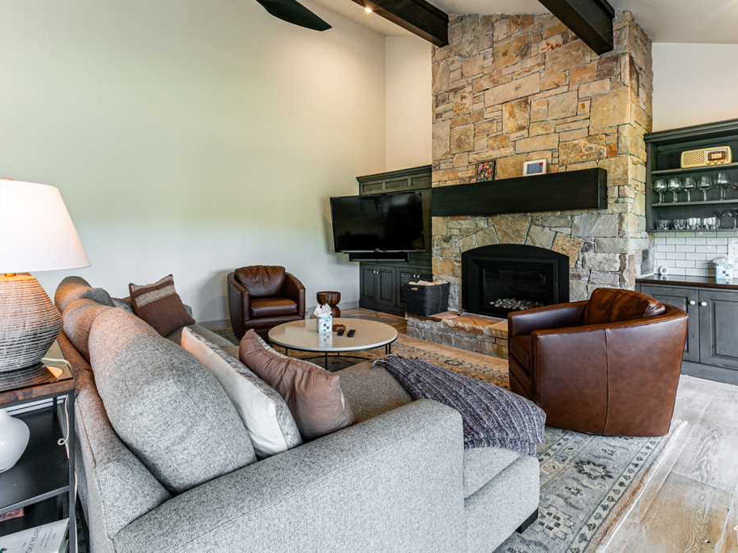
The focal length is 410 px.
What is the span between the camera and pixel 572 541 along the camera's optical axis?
163 centimetres

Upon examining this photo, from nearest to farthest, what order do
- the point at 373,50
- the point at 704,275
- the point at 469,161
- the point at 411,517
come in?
the point at 411,517, the point at 704,275, the point at 469,161, the point at 373,50

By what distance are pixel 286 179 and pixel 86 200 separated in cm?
242

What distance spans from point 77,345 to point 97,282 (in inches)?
124

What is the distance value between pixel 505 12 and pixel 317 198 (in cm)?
322

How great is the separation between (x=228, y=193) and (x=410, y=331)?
9.45 feet

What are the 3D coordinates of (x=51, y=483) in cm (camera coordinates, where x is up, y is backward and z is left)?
(-62, -120, 96)

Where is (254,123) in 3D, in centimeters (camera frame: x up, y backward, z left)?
(202, -537, 152)

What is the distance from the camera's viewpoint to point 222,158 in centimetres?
512

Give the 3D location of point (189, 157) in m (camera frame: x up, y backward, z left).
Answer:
(1.44, -4.87, 2.16)

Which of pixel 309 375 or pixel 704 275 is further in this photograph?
pixel 704 275

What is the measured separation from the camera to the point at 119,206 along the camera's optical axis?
14.5 ft

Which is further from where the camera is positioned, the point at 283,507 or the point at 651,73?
the point at 651,73

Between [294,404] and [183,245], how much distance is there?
4.28 m

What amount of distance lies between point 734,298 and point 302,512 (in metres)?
3.73

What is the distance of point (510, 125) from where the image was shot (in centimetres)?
432

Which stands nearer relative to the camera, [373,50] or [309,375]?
[309,375]

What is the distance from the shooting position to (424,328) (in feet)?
15.4

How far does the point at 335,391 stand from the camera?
3.95ft

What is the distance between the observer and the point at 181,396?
0.91 metres

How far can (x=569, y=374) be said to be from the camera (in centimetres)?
236

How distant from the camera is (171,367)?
0.96 meters

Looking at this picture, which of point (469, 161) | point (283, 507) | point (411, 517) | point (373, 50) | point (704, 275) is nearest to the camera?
point (283, 507)
